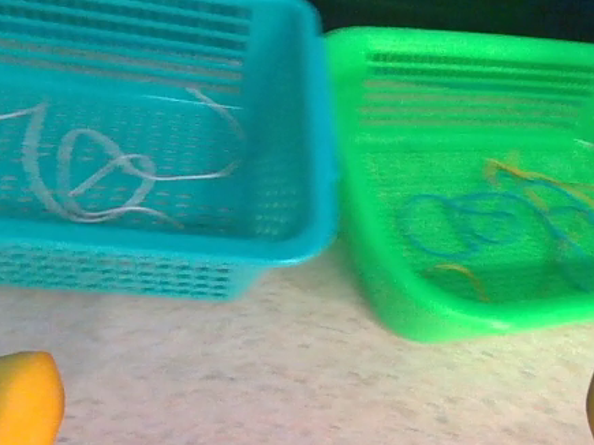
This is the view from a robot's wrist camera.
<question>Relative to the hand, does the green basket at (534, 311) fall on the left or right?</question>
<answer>right</answer>
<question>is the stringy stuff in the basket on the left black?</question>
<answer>no, it's white</answer>
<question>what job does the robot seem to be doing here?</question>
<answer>it seems to be sorting strings or cords into baskets by colour.</answer>
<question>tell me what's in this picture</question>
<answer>two plastic baskets, one teal and one bright green, sit side by side on a speckled surface with string-like strands inside them, and an orange fingertip-like piece pokes in at the lower left.</answer>
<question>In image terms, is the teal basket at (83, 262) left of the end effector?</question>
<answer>Yep</answer>
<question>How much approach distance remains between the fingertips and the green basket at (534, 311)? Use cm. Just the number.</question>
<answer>15</answer>
